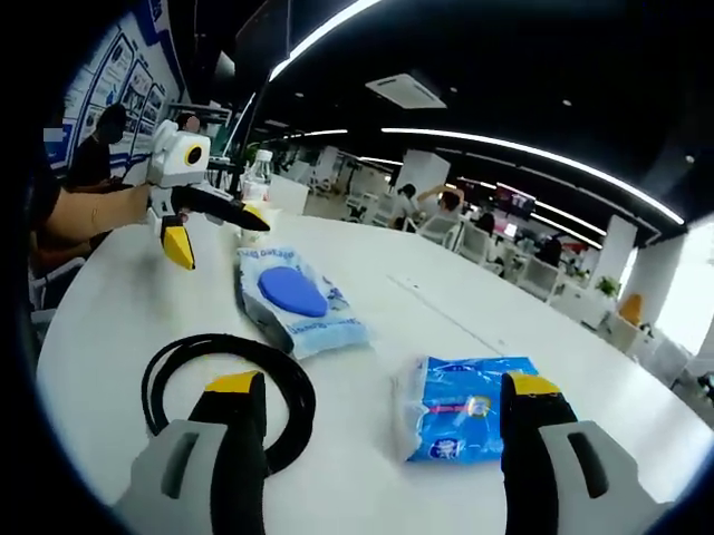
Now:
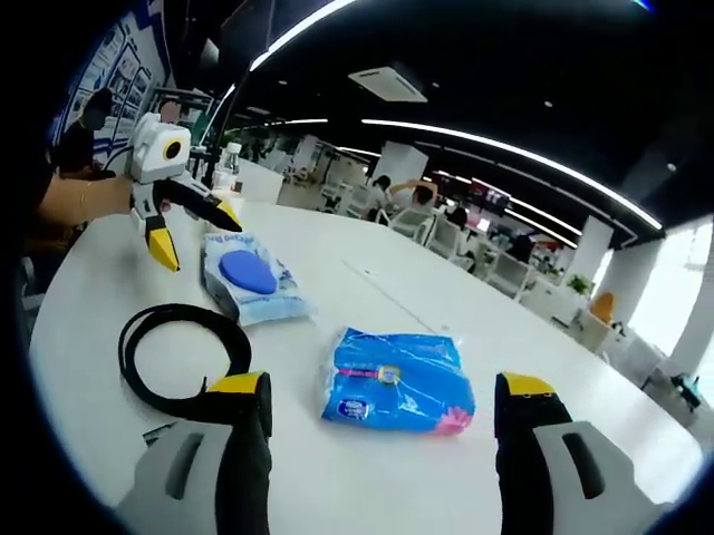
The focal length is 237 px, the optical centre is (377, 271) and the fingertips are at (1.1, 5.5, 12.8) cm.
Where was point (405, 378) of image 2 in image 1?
[494, 407]
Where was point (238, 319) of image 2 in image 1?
[291, 351]
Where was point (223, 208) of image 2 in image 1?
[251, 211]
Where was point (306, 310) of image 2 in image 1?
[366, 335]
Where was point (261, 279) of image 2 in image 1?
[309, 299]
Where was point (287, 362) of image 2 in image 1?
[353, 398]
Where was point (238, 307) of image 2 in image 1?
[291, 336]
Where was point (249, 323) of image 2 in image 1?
[305, 356]
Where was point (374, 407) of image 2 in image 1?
[465, 443]
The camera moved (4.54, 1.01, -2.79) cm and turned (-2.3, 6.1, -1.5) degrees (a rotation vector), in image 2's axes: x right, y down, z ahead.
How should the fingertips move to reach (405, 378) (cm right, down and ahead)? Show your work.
Match in image 1: (494, 407)
Lens distortion: too large to triangulate
Depth ≈ 17.9 cm
Right of the camera ≈ 2.3 cm
Down from the camera ≈ 8.7 cm
From the fingertips = (right, down, depth) - fingertips = (2.3, 8.7, 17.9) - (1.1, 5.5, 12.8) = (1.2, 3.2, 5.1) cm
Would the fingertips close on that exact spot? no
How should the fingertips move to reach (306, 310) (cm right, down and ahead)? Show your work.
Match in image 1: (366, 335)
Lens distortion: too large to triangulate
Depth ≈ 27.0 cm
Right of the camera ≈ -8.5 cm
Down from the camera ≈ 4.6 cm
From the fingertips = (right, down, depth) - fingertips = (-8.5, 4.6, 27.0) - (1.1, 5.5, 12.8) = (-9.6, -0.9, 14.2) cm
Would the fingertips close on that exact spot? no
